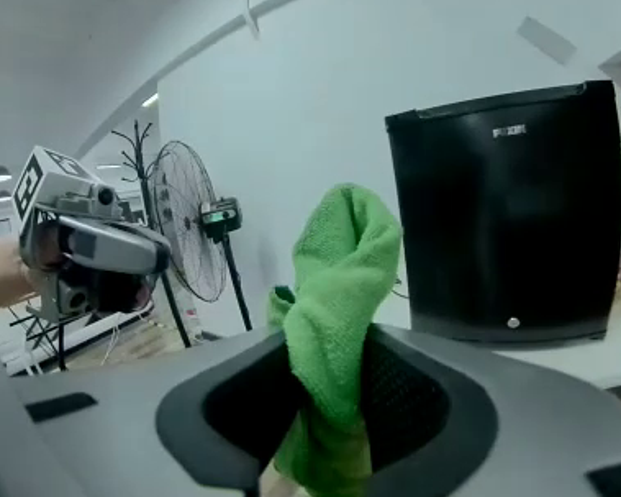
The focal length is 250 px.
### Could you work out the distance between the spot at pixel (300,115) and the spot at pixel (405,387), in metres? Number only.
1.216

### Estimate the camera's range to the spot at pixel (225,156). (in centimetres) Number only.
137.2

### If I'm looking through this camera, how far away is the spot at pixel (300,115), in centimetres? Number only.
108.0

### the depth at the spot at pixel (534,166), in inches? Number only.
11.3

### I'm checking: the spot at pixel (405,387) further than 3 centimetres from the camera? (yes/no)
yes

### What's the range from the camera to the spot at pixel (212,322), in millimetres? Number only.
1898

